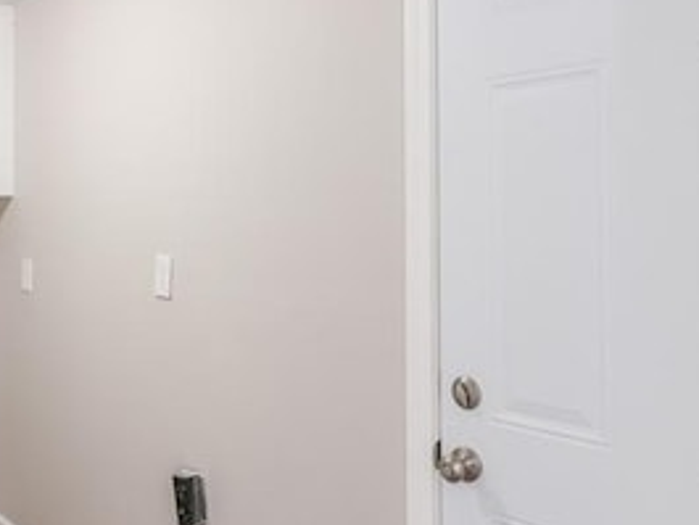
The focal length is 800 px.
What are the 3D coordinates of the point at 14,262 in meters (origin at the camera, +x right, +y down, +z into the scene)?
(-1.42, 0.00, 3.18)

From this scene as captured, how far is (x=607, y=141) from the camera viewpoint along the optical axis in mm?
1483

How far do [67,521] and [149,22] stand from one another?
1861mm

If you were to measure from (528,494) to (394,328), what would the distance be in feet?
1.35

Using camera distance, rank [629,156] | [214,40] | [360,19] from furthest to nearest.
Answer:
[214,40]
[360,19]
[629,156]

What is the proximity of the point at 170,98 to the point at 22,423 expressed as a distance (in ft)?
5.44

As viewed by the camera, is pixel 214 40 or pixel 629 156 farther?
pixel 214 40

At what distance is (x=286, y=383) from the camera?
2.05m

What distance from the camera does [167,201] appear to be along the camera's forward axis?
238cm

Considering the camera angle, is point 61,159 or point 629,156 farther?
point 61,159

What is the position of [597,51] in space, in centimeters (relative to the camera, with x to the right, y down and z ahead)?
(41, -36, 148)

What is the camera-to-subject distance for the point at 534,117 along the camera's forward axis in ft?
5.13

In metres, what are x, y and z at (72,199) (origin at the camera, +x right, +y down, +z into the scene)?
(-1.02, -0.23, 2.79)

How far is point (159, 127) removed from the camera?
7.85 feet

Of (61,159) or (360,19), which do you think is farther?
(61,159)

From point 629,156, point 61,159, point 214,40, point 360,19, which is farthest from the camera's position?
point 61,159

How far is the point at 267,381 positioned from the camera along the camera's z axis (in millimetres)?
2099

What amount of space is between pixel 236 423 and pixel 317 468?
0.32 meters

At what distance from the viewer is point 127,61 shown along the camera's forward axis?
98.7 inches

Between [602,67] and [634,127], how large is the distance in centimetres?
12

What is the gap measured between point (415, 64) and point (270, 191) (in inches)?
21.0

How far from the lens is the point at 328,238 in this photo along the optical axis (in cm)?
192

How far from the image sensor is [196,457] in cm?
233
